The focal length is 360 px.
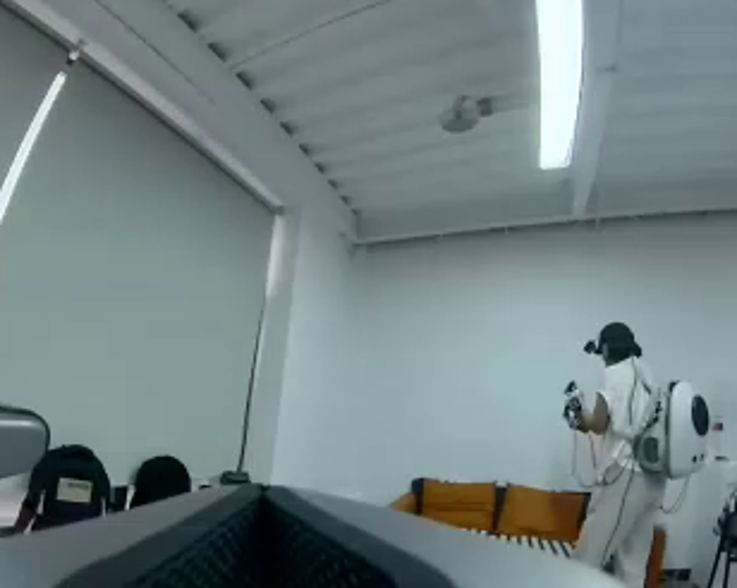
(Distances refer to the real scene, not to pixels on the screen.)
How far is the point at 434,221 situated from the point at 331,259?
0.97m

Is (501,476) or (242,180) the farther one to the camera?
(501,476)

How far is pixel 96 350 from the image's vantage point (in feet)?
4.07

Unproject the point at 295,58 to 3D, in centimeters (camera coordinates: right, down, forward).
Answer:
(-33.4, -129.4, 174.8)

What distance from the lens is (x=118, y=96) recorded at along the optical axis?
54.49 inches

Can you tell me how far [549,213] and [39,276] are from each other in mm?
3372

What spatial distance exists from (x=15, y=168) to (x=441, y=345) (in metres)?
3.00

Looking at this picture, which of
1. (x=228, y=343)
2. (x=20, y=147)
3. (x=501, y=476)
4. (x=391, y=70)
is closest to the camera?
(x=20, y=147)

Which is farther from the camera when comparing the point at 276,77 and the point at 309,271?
the point at 309,271

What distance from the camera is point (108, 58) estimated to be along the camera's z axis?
1.28 meters

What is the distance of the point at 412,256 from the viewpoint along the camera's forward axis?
3345 mm

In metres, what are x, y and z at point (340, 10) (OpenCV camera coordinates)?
(-0.057, -1.358, 1.495)

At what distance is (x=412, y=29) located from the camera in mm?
1609

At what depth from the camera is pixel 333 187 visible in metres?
2.95

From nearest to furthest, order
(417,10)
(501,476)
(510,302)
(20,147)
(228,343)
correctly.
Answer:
(20,147) < (417,10) < (228,343) < (501,476) < (510,302)

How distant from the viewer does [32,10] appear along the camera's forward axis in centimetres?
88.0

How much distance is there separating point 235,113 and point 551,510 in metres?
3.26

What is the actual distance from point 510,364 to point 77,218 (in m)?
2.97

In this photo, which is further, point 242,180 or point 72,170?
point 242,180

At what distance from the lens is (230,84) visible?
1.79 m

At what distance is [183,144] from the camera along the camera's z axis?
180.4 cm

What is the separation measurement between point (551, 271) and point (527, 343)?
1.997ft

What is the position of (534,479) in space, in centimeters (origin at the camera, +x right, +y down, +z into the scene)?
(127.9, 132.1, 247.7)
